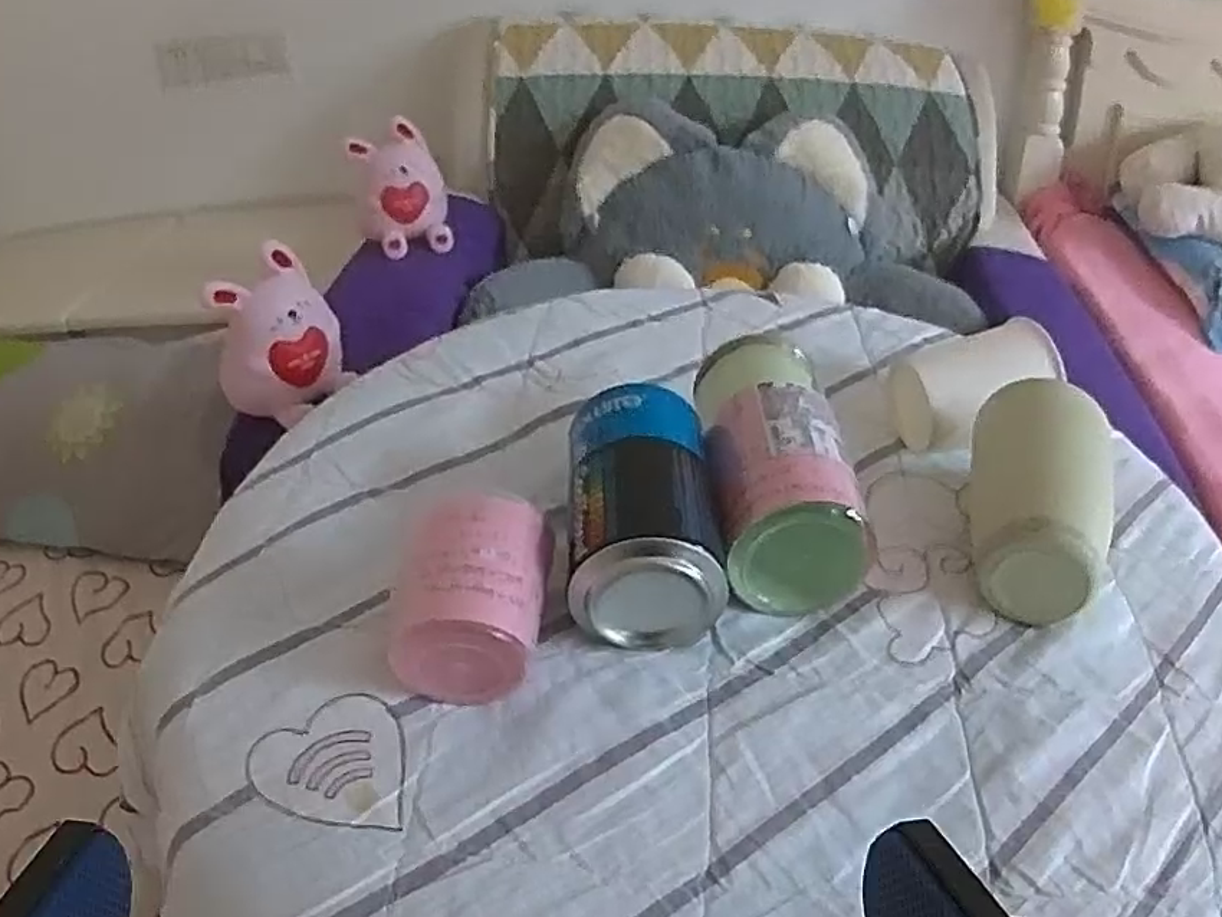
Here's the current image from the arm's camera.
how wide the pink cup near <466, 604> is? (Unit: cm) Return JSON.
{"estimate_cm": 5.6}
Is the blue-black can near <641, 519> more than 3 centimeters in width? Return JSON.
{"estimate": true}
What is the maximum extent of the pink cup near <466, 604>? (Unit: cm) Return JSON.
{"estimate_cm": 8.3}
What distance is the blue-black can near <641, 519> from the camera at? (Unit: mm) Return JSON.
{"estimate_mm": 339}
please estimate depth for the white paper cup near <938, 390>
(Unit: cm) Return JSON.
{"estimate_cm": 41.3}
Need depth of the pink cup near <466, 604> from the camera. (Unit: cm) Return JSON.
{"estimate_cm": 32.6}
